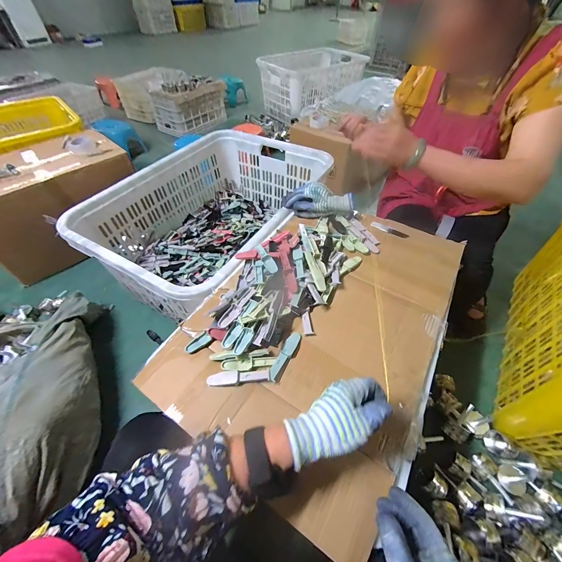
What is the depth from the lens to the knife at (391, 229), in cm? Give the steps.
Opposite edges: (371, 223), (408, 237)
True size across the line of sight ~ 10.6 cm
Size in pixels = sqrt((408 - 371)**2 + (237 - 223)**2) = 40 px
Focal length ~ 260 px
Depth = focal length * true size / size in pixels = 260 * 10.6 / 40 = 68.9 cm
